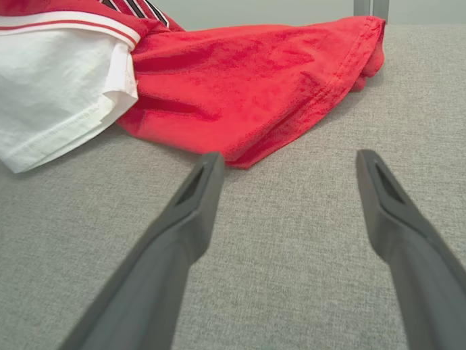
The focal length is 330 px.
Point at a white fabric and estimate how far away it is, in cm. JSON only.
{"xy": [42, 83], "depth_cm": 25.1}
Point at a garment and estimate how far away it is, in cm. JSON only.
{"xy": [30, 22], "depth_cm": 24.8}
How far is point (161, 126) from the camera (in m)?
0.269
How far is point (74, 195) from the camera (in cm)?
24.6
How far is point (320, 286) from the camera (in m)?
0.176
